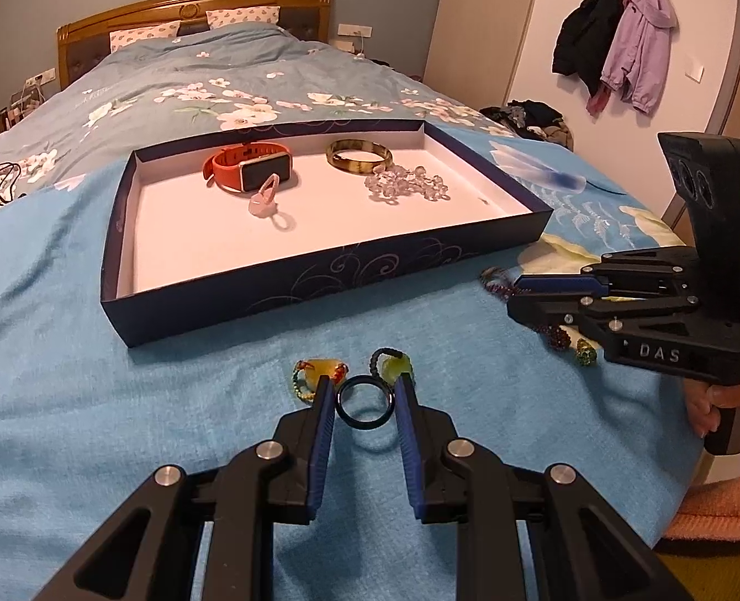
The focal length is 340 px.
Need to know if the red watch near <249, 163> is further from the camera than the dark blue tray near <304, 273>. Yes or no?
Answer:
yes
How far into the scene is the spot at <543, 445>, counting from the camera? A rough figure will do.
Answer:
The spot at <543, 445> sits about 13 centimeters away.
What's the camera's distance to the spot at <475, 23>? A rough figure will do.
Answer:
Depth: 164 centimeters.
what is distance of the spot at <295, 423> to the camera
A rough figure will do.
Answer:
9 centimeters.
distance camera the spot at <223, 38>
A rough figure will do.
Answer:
Approximately 127 centimeters.
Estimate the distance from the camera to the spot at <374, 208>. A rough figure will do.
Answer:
Close to 24 centimeters.
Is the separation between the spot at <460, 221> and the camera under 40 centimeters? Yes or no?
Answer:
yes
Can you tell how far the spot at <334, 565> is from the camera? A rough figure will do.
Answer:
Approximately 9 centimeters.
